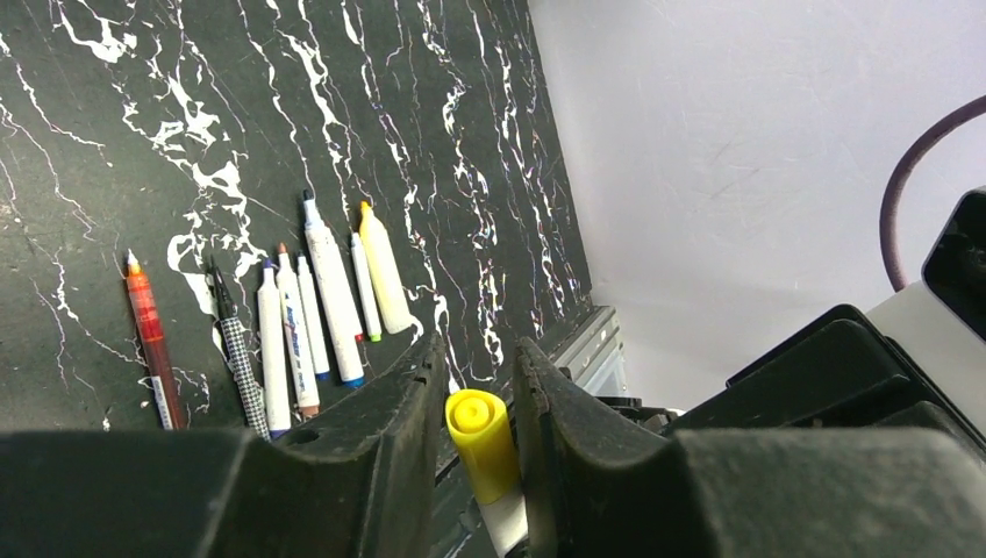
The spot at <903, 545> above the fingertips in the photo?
no
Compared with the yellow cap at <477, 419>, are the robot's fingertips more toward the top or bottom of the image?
top
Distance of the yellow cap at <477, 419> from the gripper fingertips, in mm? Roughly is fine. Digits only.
47
